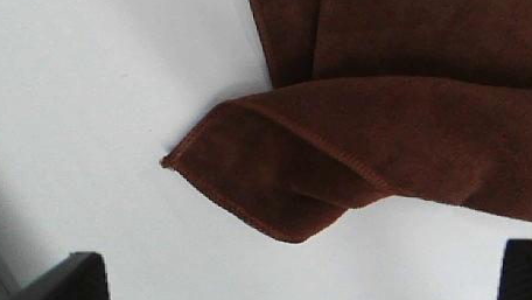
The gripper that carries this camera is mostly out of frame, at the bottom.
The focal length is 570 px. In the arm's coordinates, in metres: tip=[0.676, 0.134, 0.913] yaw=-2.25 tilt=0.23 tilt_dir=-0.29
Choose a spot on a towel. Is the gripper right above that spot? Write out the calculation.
Towel: pixel (312, 172)
Where the gripper would land: (321, 153)
Gap right in the image ≈ -0.005 m
Gap up in the image ≈ -0.012 m
Image right, in the arm's axes = (cos(yaw), sin(yaw)) = (cos(-2.25), sin(-2.25)) = (-0.628, -0.778)
Image up, in the arm's axes = (-sin(yaw), cos(yaw)) = (0.778, -0.628)
Move = gap right × image right + gap up × image up = -0.005 × (-0.628, -0.778) + (-0.012) × (0.778, -0.628) = (-0.006, 0.011) m
Goal = tip + move = (0.676, 0.134) + (-0.006, 0.011) = (0.670, 0.145) m
Length of the move = √((-0.006)² + 0.011²) = 0.013 m
Lined up (within 0.02 m)? 0.013 < 0.02, so yes
